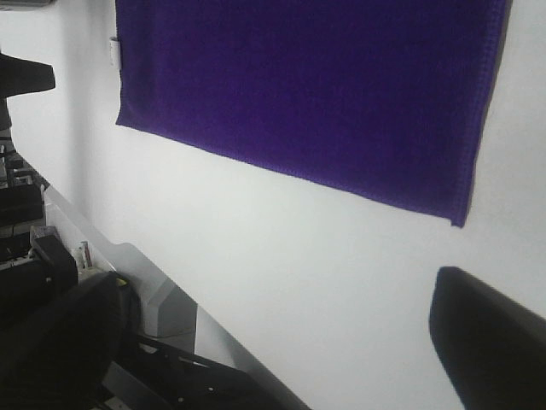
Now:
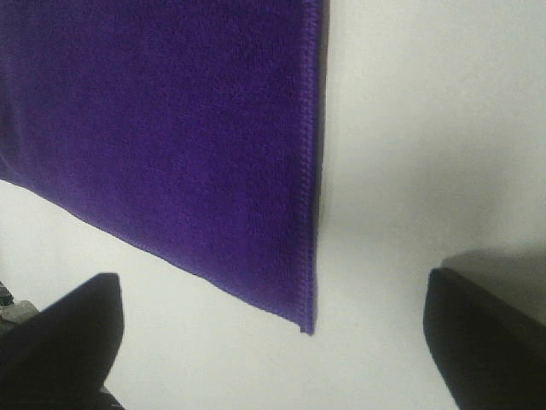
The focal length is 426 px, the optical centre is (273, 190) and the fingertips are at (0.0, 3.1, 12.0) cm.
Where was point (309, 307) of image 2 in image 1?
[464, 203]
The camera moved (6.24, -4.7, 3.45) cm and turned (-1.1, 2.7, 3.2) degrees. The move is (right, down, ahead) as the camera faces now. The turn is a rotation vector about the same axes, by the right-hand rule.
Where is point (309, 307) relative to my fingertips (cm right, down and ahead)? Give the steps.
Match in image 1: (464, 203)
Lens distortion: small
With the camera's turn undone = (464, 203) rotated by (1.1, -2.7, -3.2) degrees = (441, 185)
Disparity in x = 441 - 309 = 132 px
Pixels from centre = 441 - 273 = 168 px
Depth = (focal length · move right - pixels from centre · move ahead) / disparity = (426 · 6.24 - 168 · 3.45) / 132 = (2658.24 - 579.6) / 132 = 2078.64 / 132 = 15.7 cm
Right of the camera = (x - centre x) · depth / focal length = (309 - 273) · 15.7 / 426 = 1.3 cm
Down from the camera = (y - centre y) · depth / focal length = (307 - 190) · 15.7 / 426 = 4.3 cm
From the fingertips = (right, down, depth) - fingertips = (1.3, 4.3, 15.7) - (0.0, 3.1, 12.0) = (1.3, 1.2, 3.7) cm
Between the fingers? no
